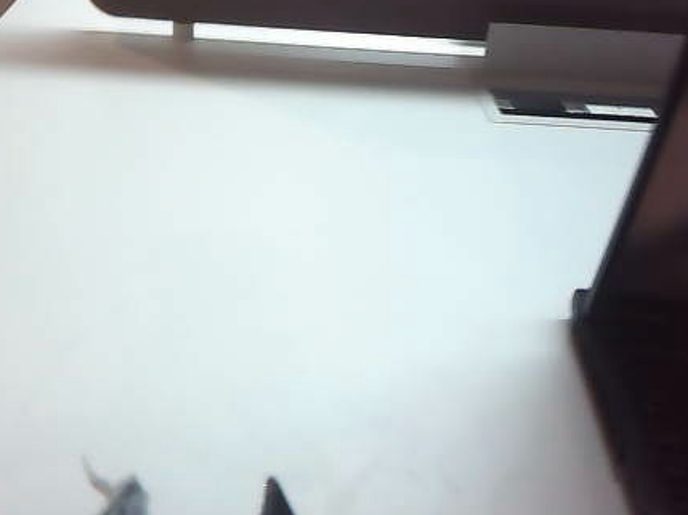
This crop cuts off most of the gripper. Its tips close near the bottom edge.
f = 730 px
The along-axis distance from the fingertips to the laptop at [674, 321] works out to 27cm.
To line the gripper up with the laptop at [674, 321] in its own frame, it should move 23cm right and 18cm down.
